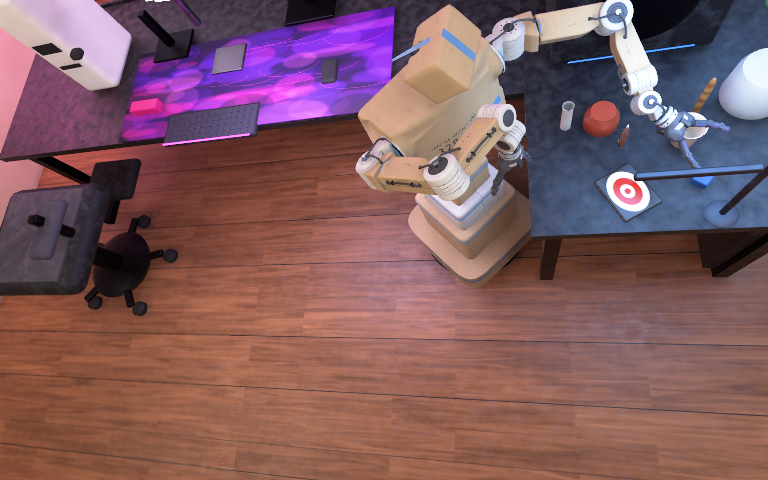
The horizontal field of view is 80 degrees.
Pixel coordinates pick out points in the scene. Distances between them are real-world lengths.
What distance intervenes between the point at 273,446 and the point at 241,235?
4.098 feet

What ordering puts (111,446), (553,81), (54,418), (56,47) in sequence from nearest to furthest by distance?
1. (553,81)
2. (56,47)
3. (111,446)
4. (54,418)

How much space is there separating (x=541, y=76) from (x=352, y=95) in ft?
2.584

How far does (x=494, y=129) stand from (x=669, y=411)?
1.620 meters

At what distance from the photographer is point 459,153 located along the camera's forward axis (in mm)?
1115

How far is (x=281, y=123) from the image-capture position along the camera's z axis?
2101 millimetres

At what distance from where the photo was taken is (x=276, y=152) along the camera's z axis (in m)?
3.000

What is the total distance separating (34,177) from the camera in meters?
3.541

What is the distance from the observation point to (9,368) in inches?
120.37

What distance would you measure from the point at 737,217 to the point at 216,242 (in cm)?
262.9

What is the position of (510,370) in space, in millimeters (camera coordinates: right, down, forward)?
(604, 623, 2182)

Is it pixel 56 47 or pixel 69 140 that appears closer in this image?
pixel 56 47

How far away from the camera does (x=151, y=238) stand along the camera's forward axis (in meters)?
3.068

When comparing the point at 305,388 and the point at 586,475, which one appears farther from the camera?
the point at 305,388

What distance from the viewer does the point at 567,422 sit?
6.717 feet

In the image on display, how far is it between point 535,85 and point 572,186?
456mm

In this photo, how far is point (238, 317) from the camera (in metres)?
2.689

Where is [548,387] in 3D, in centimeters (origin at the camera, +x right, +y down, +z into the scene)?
(76.1, 68.2, 211.3)

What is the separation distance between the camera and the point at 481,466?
208.8 centimetres

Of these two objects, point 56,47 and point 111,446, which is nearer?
point 56,47

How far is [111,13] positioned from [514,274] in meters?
2.798

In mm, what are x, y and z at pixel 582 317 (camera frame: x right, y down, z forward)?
(942, 368, 2167)

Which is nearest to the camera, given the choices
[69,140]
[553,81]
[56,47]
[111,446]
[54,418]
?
[553,81]
